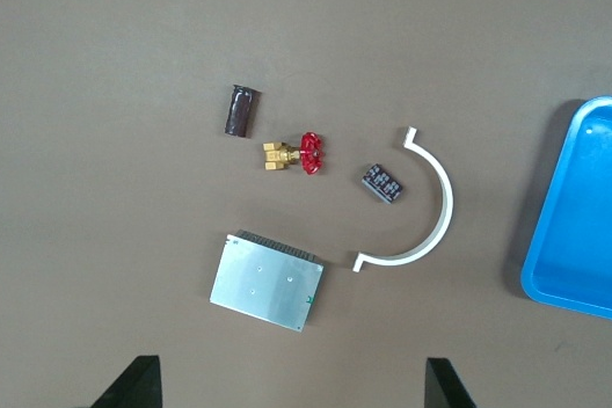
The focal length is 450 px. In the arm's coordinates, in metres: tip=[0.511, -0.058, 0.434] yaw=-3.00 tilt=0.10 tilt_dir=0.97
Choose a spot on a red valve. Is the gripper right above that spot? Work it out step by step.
Red valve: pixel (311, 150)
Going straight down, the gripper lands at: (335, 206)
Offset right in the image ≈ -0.027 m
Offset up in the image ≈ 0.076 m
Image right, in the arm's axes = (cos(yaw), sin(yaw)) = (cos(-3.00), sin(-3.00)) = (-0.990, -0.141)
Image up, in the arm's axes = (-sin(yaw), cos(yaw)) = (0.141, -0.990)
Move = offset right × image right + offset up × image up = -0.027 × (-0.990, -0.141) + 0.076 × (0.141, -0.990) = (0.037, -0.071) m
New position = tip + move = (0.511, -0.058) + (0.037, -0.071) = (0.548, -0.129) m
Length of the move = √(0.037² + (-0.071)²) = 0.080 m
Lined up (within 0.02 m)? 0.080 ≥ 0.02, so no
